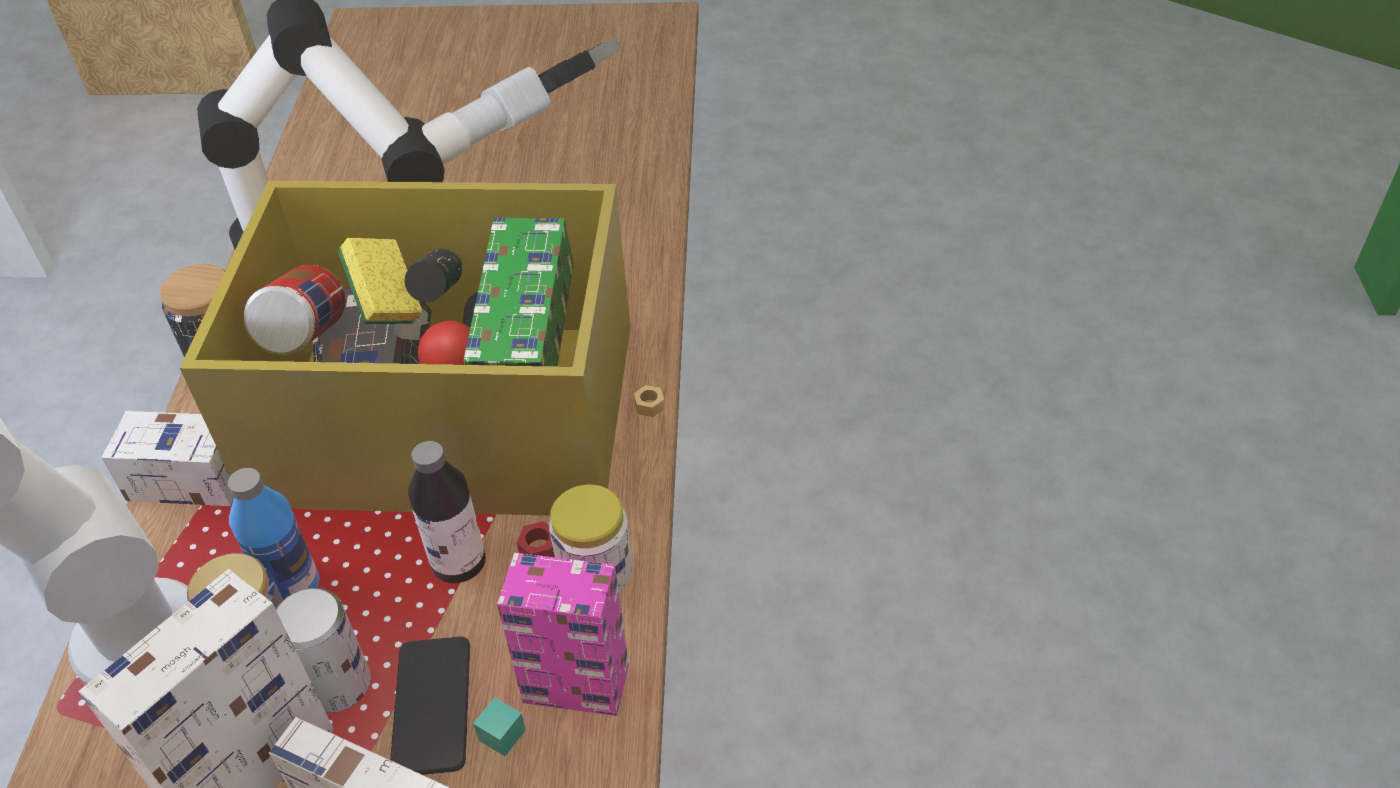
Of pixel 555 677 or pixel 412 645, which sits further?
pixel 412 645

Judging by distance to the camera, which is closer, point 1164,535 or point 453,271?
point 453,271

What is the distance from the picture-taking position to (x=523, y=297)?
1.33 metres

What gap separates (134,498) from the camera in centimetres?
143.5

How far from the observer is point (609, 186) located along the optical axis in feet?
4.74

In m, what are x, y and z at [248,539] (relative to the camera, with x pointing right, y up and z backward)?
(-0.438, -0.141, -1.253)

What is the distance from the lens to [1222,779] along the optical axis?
6.028 feet

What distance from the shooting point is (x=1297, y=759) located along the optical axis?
1.85 m

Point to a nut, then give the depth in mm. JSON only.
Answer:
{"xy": [649, 395], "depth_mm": 1516}

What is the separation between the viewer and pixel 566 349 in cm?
157.9

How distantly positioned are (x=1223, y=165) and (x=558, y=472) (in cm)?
202.5

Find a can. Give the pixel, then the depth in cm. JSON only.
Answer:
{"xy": [326, 647], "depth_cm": 117.4}

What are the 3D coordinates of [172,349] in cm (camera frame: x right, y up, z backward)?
(-103.0, 8.7, -252.3)

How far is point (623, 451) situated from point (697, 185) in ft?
4.77

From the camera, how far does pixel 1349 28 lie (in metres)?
3.04

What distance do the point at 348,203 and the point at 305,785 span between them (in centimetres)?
65.8

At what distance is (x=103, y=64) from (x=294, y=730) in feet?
8.10

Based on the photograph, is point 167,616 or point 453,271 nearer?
point 167,616

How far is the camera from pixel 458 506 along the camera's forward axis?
1.27 m
